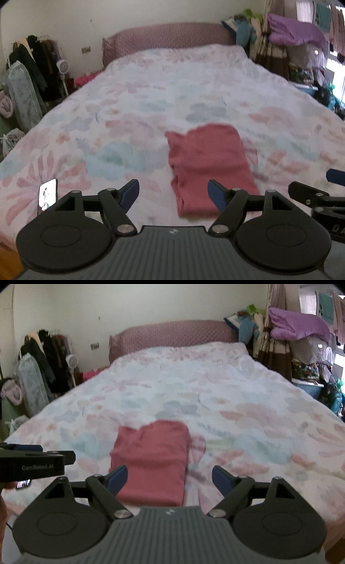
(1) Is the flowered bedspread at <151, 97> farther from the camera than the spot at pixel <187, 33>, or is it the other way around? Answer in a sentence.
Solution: My answer is the spot at pixel <187, 33>.
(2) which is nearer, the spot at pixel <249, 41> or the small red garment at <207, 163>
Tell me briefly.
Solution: Should be the small red garment at <207, 163>.
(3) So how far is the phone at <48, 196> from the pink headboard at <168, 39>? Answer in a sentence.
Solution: I'd say 2.10 m.
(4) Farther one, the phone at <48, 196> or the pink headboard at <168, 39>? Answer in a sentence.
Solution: The pink headboard is further.
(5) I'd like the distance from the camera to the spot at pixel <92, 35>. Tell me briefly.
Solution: Approximately 1.86 m.
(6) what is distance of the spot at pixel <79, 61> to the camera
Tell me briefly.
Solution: Around 2.09 m.
